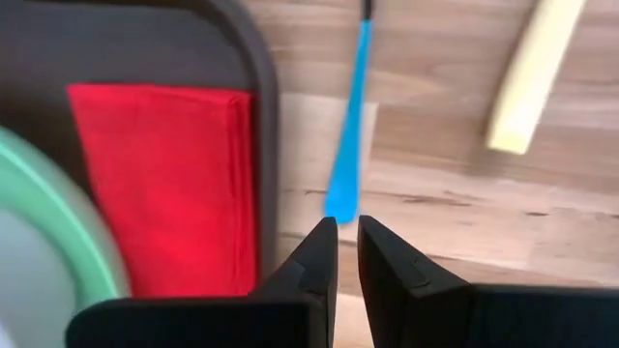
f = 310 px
(1) Ignoring the half of the frame that the pale yellow handle at (534,78) is in, which half remains to look at, left or right?
(a) right (b) left
Solution: b
(2) Suppose the robot spins its wrist half a turn around the camera's viewing axis. Would the pale yellow handle at (534,78) then appear left or right of the blue handle at (350,145)?
(a) left (b) right
Solution: a
